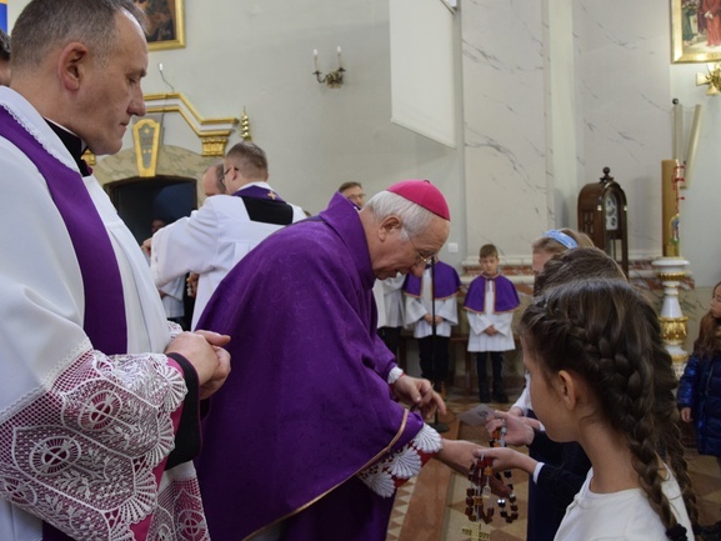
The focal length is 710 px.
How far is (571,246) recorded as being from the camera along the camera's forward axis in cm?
329

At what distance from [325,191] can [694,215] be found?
15.7ft

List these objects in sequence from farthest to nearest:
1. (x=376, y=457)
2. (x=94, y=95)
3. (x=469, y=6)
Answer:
(x=469, y=6), (x=376, y=457), (x=94, y=95)

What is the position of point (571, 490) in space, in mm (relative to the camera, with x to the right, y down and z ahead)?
(589, 614, 2026)

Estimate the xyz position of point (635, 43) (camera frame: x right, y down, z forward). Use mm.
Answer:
(3419, -2836, 8946)

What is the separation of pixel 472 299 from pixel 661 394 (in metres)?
5.98

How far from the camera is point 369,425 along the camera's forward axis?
6.68ft

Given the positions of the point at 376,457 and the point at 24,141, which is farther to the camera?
the point at 376,457

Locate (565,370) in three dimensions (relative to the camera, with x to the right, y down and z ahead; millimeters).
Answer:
(430, 210, 1518)

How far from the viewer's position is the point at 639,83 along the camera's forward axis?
897 centimetres

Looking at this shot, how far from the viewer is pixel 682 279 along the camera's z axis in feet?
28.2

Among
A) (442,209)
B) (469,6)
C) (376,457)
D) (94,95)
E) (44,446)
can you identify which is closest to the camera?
(44,446)

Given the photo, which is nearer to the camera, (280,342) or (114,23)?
(114,23)

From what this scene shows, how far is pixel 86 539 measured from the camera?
42.9 inches

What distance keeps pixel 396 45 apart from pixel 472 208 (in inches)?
91.2

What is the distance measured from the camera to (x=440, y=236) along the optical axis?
2.41m

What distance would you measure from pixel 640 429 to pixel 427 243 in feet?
3.55

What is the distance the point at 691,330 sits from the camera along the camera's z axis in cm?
904

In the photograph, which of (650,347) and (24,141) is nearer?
(24,141)

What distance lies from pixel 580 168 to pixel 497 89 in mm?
1853

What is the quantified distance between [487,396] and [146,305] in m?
6.33

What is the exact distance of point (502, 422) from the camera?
2235 mm

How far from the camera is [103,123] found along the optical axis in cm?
135
